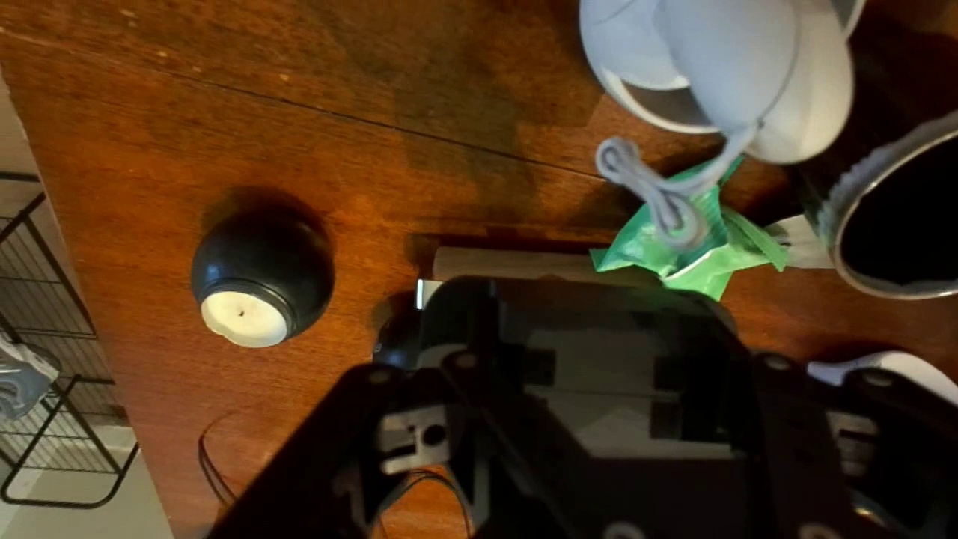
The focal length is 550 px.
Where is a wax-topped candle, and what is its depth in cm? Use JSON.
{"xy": [262, 269], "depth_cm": 25.7}
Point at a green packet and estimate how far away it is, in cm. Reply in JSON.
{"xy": [723, 251], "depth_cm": 26.8}
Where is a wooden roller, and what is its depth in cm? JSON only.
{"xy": [516, 263], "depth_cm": 29.2}
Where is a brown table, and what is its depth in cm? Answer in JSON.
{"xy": [359, 171], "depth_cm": 27.2}
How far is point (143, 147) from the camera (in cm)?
26.6
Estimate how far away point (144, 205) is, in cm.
29.1
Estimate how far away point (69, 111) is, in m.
0.254
